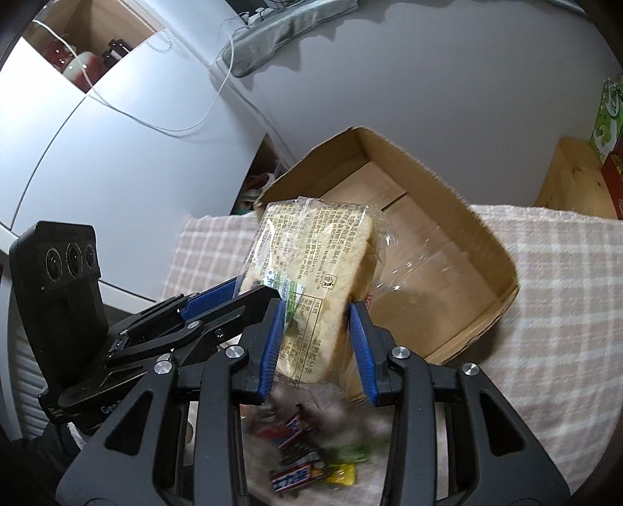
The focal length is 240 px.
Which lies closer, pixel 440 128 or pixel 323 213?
pixel 323 213

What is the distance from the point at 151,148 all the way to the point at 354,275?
54.9cm

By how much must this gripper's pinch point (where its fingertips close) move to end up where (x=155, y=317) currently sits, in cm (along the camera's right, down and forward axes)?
(-10.9, 1.2, 0.6)

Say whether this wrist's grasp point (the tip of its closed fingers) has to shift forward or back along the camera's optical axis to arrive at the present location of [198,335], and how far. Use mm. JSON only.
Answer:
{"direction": "back", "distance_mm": 34}

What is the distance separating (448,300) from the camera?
0.198 m

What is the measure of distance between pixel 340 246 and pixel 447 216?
0.146 m

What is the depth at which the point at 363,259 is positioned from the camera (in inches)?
4.54

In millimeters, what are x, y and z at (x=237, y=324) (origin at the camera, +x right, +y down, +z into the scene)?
(-37, 39, 111)

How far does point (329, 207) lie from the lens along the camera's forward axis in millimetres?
134

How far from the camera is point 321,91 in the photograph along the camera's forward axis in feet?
1.831

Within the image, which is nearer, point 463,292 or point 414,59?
point 463,292

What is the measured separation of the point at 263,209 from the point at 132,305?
0.380 meters

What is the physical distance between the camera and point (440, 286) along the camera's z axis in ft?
0.681

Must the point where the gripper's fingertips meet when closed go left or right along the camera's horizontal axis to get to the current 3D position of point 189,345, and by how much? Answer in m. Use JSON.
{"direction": "left", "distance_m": 0.056}

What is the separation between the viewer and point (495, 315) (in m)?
0.128

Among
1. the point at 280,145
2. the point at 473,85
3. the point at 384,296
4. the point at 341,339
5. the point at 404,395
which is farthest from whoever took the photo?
the point at 280,145

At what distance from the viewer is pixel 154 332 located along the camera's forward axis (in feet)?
0.437

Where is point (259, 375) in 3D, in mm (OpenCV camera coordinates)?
(-17, 42, 68)

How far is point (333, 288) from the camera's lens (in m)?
0.116

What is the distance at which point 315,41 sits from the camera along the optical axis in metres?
0.412

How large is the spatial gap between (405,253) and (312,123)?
23.46 inches

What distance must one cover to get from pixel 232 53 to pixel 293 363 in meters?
0.692

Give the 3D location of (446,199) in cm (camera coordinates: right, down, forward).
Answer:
(12.2, -4.2, 19.3)

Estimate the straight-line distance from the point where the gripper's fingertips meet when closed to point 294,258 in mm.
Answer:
32

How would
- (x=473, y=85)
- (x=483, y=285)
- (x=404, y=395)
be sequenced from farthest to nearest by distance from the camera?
(x=473, y=85)
(x=483, y=285)
(x=404, y=395)

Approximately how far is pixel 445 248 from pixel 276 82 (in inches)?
24.29

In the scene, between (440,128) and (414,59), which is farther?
(440,128)
